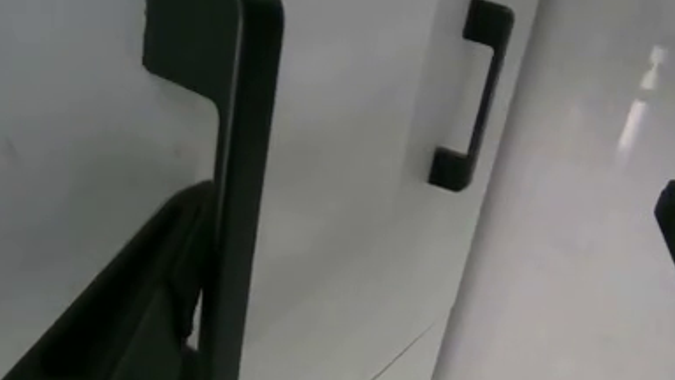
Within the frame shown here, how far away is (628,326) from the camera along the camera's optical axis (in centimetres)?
45.1

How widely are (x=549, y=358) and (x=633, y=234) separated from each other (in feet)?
0.451

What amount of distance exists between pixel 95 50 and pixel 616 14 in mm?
398

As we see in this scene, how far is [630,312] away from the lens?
1.470ft

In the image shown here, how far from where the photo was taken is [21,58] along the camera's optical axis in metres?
0.125

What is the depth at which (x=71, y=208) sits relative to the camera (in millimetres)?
141

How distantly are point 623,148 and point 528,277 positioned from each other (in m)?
0.136

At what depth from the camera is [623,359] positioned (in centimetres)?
45.8

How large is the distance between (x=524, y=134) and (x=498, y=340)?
19.3 centimetres

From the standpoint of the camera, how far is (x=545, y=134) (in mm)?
462

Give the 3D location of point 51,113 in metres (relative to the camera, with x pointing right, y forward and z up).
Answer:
(-0.060, 0.132, 0.016)

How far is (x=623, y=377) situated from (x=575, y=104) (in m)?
0.235

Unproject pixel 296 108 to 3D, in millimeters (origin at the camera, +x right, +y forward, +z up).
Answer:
(-13, 203, 27)

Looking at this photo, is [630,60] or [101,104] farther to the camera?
[630,60]

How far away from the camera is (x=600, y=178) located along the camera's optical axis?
44.5 centimetres

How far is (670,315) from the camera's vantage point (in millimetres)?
430

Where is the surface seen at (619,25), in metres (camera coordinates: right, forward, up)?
(0.210, 0.420, 0.122)

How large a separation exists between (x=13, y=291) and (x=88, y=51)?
5.5cm

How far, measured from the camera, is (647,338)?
0.443 metres

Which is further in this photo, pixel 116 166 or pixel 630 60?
pixel 630 60
